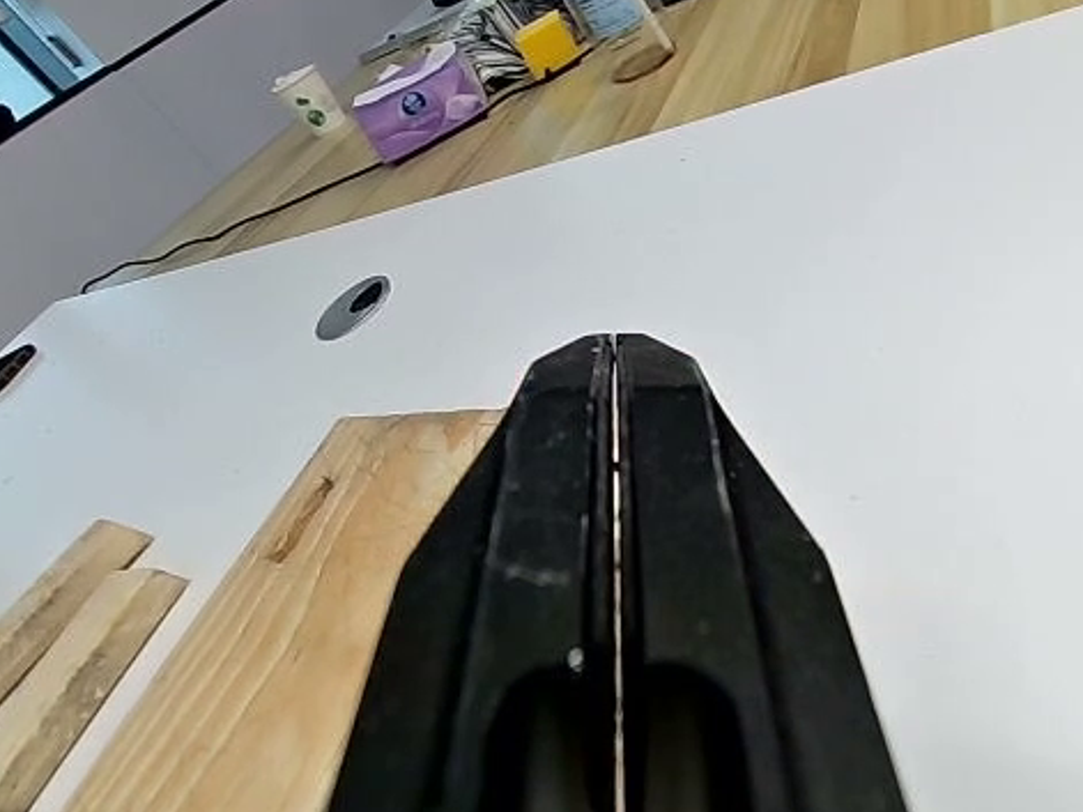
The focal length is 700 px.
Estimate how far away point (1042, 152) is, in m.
0.287
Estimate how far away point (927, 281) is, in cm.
26.5
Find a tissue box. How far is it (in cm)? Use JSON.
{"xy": [421, 102], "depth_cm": 71.4}
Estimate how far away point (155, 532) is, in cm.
39.5
